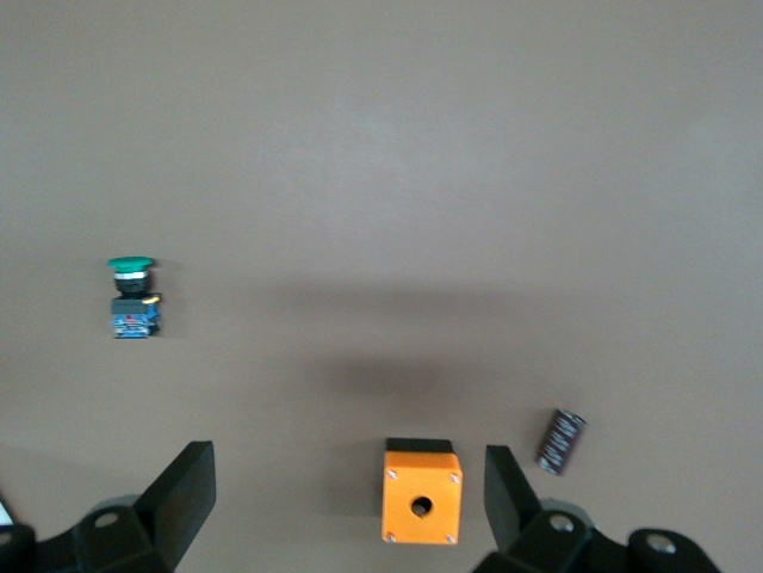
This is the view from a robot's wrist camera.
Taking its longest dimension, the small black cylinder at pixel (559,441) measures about 0.066m.
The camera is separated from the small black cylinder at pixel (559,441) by 0.471m.
